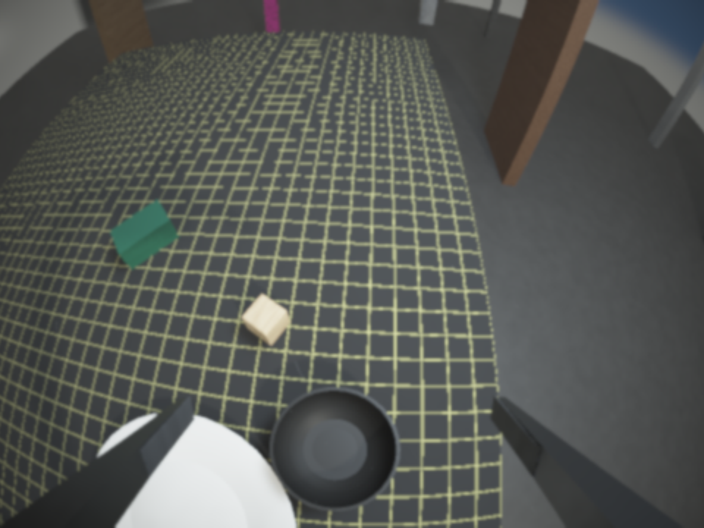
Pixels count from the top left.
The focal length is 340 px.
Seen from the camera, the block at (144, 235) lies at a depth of 0.396 m.
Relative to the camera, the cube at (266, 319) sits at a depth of 0.351 m.
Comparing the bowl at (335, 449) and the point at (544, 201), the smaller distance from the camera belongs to the bowl at (335, 449).
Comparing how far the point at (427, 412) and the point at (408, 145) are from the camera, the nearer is the point at (427, 412).
